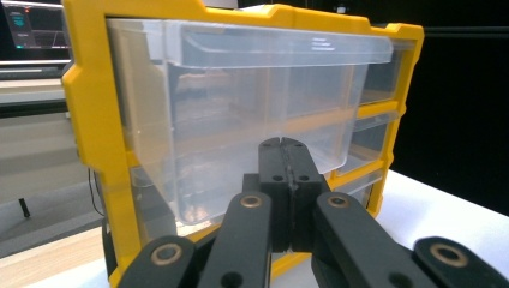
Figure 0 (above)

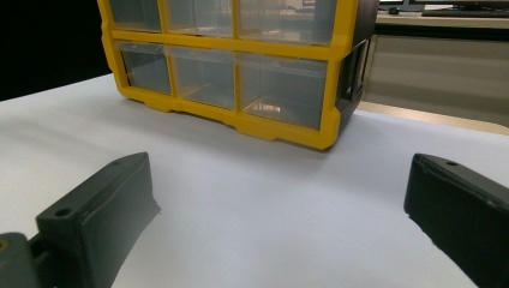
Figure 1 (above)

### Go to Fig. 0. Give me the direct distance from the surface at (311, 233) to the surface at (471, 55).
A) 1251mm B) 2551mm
A) 1251mm

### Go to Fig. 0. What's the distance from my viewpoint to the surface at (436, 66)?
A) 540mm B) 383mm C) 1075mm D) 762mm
C) 1075mm

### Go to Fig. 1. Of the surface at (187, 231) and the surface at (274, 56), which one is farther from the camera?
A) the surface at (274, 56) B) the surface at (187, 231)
A) the surface at (274, 56)

